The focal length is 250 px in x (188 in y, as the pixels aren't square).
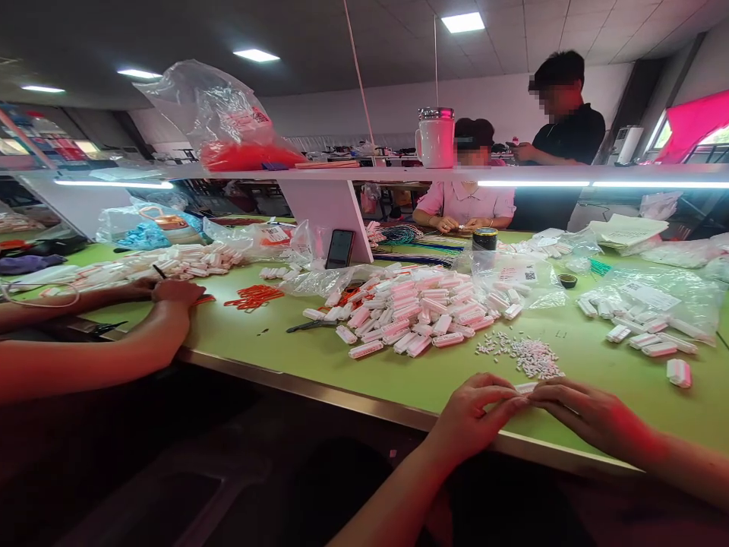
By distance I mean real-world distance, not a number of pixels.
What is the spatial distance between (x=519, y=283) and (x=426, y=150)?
0.463m

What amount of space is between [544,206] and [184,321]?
7.424 feet

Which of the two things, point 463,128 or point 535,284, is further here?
point 463,128

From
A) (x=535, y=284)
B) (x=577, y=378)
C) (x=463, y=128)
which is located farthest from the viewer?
(x=463, y=128)

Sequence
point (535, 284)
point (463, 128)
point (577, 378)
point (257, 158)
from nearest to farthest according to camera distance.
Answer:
point (577, 378)
point (535, 284)
point (257, 158)
point (463, 128)

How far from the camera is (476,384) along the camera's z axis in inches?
11.30

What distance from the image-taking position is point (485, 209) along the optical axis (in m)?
1.075

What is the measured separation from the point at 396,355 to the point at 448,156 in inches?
22.36

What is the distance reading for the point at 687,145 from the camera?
2.192m

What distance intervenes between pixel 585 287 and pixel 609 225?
1.562 feet

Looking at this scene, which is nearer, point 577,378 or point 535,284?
point 577,378

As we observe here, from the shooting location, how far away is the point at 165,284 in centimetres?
75.9

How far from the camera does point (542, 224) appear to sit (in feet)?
5.899

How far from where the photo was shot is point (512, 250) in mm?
691

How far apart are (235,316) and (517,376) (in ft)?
2.050

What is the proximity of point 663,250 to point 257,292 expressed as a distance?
3.918 ft

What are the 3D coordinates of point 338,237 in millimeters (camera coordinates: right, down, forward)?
(-68, -145, 805)

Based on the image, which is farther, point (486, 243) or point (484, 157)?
point (484, 157)

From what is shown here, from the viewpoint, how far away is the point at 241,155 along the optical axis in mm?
715

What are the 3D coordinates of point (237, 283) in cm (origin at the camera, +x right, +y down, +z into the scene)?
(-34.2, 3.6, 86.9)

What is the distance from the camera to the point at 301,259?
901 mm

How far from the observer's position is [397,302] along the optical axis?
50.0cm

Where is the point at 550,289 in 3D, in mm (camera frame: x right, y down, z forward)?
(434, 52, 489)
